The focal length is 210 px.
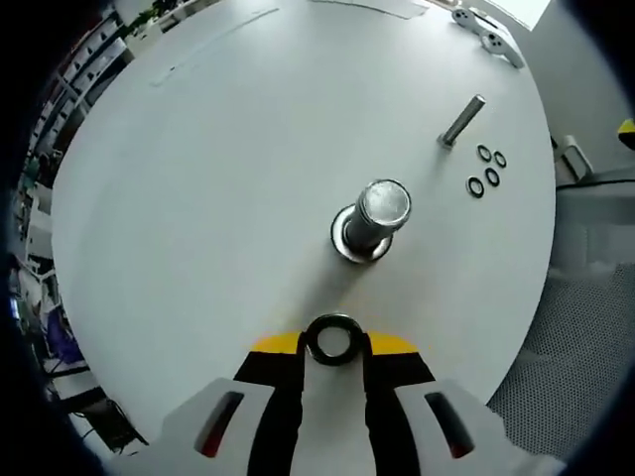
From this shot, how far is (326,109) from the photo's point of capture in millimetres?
151

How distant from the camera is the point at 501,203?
0.454 ft

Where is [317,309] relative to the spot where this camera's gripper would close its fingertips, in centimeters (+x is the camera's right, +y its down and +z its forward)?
(-0.6, -0.8, 0.2)

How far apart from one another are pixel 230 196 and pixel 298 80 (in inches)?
5.18

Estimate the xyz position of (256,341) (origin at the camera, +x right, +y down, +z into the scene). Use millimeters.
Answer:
(-49, 67, 122)

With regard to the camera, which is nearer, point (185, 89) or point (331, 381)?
point (331, 381)

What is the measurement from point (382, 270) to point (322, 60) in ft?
0.724

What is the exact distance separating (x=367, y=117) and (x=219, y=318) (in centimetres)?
19.1

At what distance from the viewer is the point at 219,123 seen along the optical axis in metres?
0.150

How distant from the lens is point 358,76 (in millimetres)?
160

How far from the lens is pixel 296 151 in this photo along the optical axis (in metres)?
0.144

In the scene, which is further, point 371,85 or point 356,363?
point 371,85

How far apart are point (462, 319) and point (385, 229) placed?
0.114 m

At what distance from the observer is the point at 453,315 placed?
125 mm

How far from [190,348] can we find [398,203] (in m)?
0.171

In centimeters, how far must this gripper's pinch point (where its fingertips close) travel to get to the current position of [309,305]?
1.5

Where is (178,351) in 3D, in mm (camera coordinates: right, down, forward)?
(-123, 89, 119)

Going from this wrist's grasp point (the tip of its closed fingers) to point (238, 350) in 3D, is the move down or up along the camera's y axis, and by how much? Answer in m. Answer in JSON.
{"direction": "down", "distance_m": 0.025}

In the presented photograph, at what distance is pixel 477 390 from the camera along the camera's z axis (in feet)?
0.372

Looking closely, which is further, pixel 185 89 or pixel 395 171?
pixel 185 89

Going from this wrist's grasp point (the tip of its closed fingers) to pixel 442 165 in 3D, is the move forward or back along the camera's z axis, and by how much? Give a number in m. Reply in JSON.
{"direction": "forward", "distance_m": 0.018}

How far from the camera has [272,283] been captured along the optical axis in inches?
5.06

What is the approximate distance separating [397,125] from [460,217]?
90 mm

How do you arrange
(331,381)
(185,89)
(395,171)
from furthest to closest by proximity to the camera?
(185,89) → (395,171) → (331,381)

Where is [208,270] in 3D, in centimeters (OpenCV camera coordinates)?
(-8.6, 2.0, 12.9)

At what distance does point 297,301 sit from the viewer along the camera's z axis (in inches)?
4.99

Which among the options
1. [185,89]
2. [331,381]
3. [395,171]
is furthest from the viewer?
[185,89]
